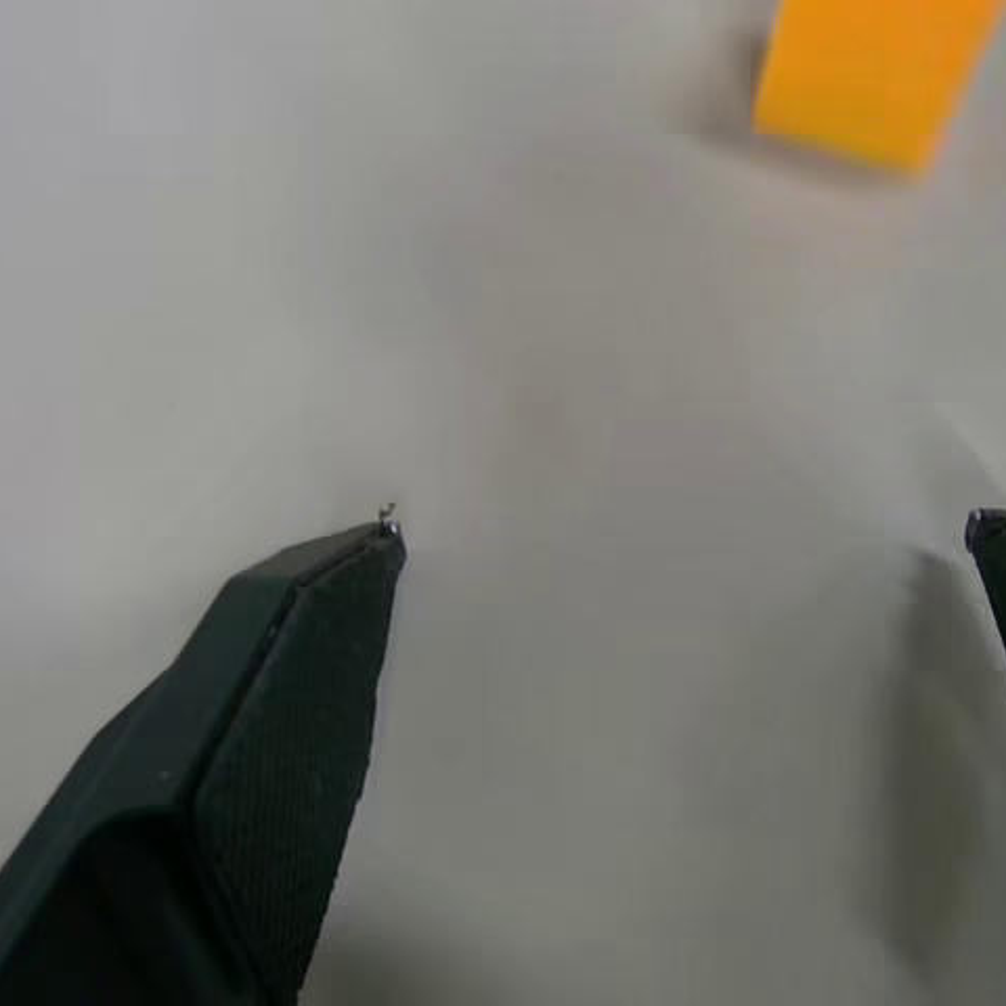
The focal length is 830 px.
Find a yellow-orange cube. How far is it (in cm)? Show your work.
Pixel: (872, 74)
Opposite edges: (755, 88), (965, 88)
Size in the image = 965 - 755 = 210 px
Physical size: about 3.2 cm
Distance from the camera = focal length * physical size / size in the image = 830 * 3.2 / 210 = 12.6 cm
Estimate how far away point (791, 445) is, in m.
0.117
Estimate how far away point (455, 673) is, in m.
0.098
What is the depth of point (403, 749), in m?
0.093
